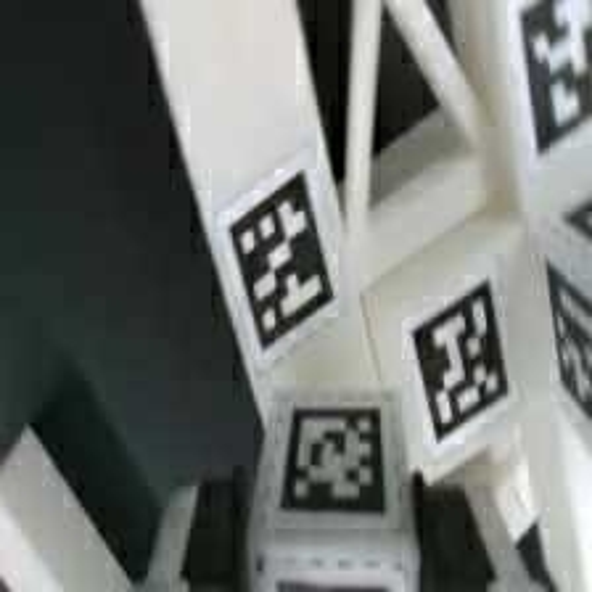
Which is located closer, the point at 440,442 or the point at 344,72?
the point at 440,442

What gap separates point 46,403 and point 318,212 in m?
0.186

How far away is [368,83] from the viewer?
97 millimetres

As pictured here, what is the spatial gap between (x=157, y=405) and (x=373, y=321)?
0.490 feet

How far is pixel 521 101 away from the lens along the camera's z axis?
97mm

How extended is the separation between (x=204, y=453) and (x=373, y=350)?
142 millimetres

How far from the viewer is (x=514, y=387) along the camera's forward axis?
11.0cm

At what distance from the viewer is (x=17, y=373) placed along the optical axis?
0.215 m

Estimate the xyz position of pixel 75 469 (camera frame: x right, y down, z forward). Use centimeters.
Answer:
(-12.1, 5.4, 22.6)

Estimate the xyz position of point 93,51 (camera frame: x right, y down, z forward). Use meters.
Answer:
(-0.092, -0.060, 0.187)

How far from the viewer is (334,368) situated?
10.7 centimetres

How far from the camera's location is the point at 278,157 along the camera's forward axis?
9.6 cm

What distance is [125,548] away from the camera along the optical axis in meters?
0.237

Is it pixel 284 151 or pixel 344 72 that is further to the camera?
pixel 344 72

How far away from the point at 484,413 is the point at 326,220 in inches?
2.07

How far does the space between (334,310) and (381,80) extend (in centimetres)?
10.6

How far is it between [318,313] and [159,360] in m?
0.135

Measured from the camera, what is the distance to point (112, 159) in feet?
0.640

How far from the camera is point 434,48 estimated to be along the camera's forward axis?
0.102m

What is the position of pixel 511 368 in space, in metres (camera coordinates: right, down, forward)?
(0.055, 0.011, 0.109)

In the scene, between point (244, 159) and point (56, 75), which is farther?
point (56, 75)
